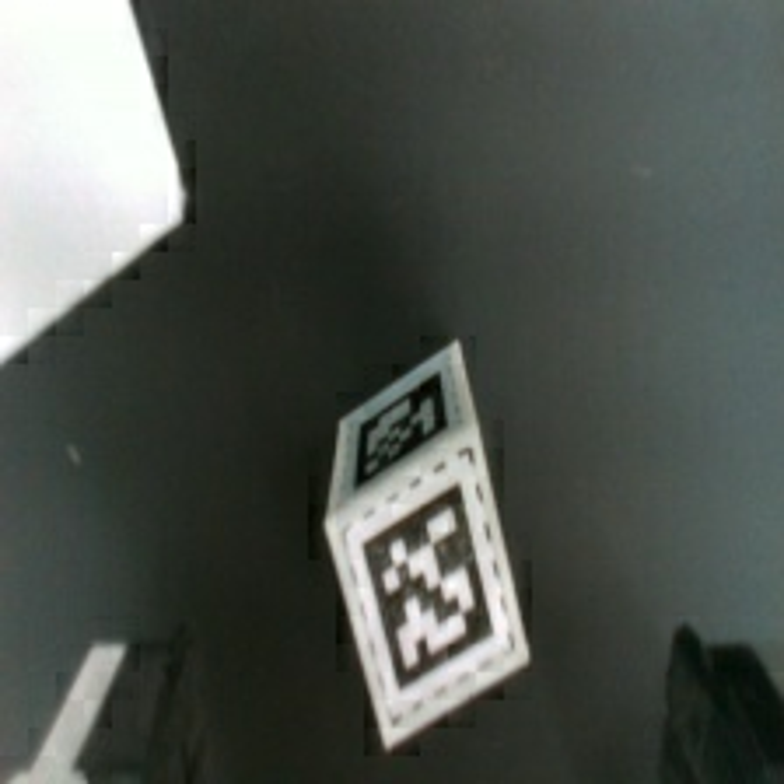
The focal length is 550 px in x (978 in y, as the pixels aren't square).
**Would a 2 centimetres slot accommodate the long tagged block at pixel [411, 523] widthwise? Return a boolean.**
False

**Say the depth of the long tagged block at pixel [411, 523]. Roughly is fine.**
That's 10 centimetres.

